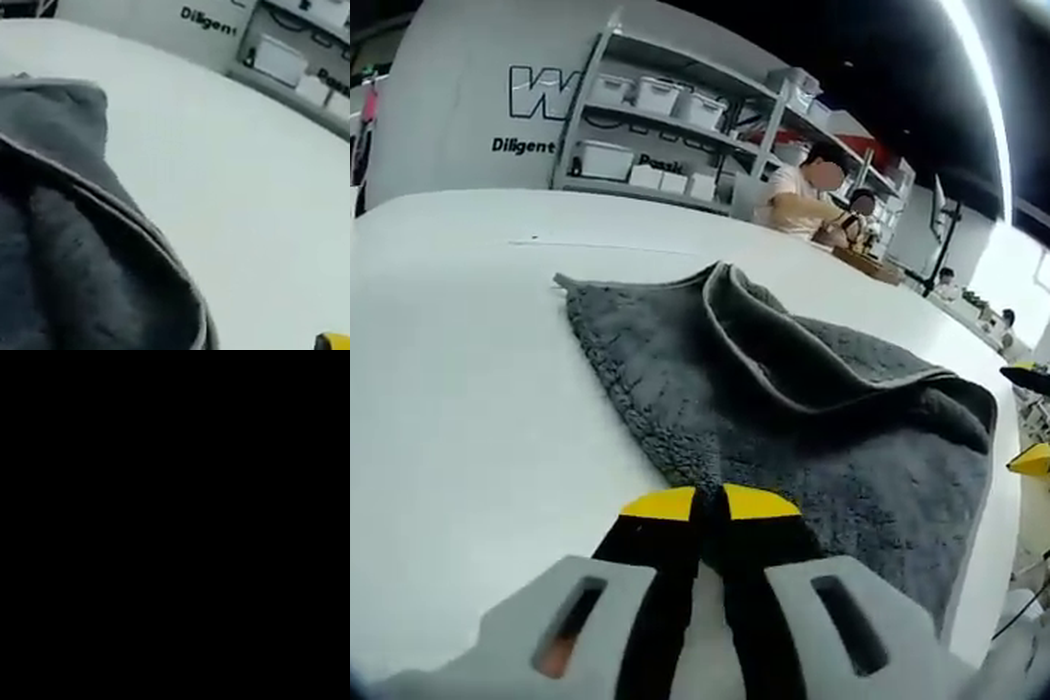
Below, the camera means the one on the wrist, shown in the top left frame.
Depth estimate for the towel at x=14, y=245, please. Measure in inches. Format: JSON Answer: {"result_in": 7.2}
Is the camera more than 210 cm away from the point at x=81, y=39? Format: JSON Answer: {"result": false}
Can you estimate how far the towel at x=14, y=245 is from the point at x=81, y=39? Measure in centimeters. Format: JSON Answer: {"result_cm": 83.5}
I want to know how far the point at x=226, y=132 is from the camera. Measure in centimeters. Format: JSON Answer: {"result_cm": 55.9}
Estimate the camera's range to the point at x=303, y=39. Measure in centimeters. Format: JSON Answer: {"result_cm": 240.7}
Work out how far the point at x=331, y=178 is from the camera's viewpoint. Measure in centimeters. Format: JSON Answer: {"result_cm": 59.2}
